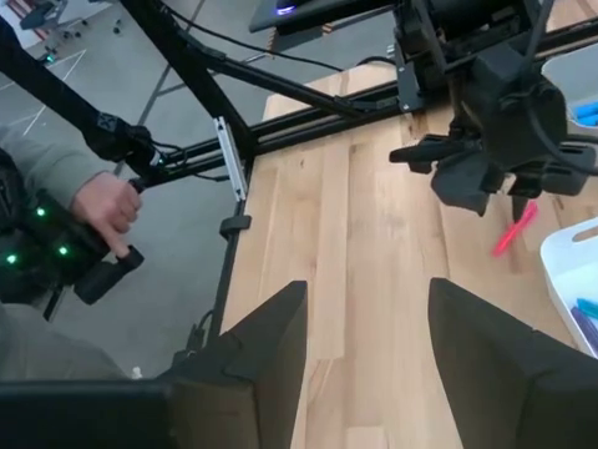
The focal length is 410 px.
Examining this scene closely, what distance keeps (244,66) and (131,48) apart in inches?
164.03

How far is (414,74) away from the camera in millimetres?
666

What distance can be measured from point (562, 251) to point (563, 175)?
0.110 m

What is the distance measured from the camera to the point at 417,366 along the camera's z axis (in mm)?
445

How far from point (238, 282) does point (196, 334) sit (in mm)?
103

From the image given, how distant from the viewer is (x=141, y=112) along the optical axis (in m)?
3.212

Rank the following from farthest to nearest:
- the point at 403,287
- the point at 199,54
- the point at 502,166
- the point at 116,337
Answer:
the point at 116,337 > the point at 199,54 > the point at 403,287 > the point at 502,166

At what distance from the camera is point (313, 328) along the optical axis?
535mm

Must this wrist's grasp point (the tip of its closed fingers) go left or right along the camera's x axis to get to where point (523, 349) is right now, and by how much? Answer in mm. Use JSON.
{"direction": "right", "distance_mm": 18}

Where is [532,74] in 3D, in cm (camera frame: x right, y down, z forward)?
(16.1, -10.4, 26.4)

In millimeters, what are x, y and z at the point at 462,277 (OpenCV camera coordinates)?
(202, 65, 480)

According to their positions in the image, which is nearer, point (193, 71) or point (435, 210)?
point (435, 210)

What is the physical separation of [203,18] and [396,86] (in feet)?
11.431

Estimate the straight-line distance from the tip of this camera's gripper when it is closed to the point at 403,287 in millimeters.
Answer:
421

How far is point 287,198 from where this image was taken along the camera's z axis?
701mm

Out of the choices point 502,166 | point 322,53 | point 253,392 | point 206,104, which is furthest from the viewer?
point 322,53

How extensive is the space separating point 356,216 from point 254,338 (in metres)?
0.549

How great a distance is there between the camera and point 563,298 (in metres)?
0.409

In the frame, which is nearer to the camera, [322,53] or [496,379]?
[496,379]

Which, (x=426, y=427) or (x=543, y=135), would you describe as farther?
(x=426, y=427)

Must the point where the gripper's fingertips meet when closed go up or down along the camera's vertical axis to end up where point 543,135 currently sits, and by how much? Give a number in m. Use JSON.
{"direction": "up", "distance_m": 0.085}

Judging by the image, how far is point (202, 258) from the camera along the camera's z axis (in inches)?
77.55

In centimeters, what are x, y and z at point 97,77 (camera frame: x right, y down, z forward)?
(-195.7, -143.4, 411.1)

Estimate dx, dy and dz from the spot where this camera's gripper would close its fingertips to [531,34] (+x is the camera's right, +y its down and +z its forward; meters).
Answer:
(0.157, -0.164, 0.184)

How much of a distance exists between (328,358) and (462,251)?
21.7cm

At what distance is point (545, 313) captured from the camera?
414mm

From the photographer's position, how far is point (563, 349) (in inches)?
2.48
